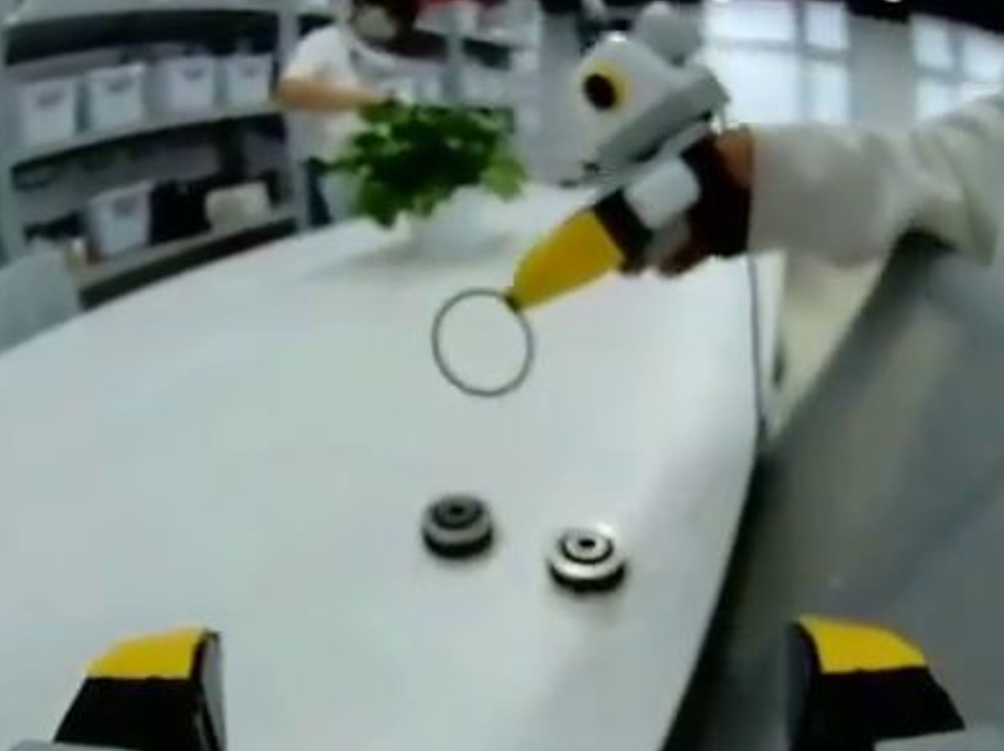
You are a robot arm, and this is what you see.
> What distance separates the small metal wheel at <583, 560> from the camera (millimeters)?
270 mm
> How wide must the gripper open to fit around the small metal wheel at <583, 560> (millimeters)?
41 mm
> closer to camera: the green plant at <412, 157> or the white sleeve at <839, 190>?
the white sleeve
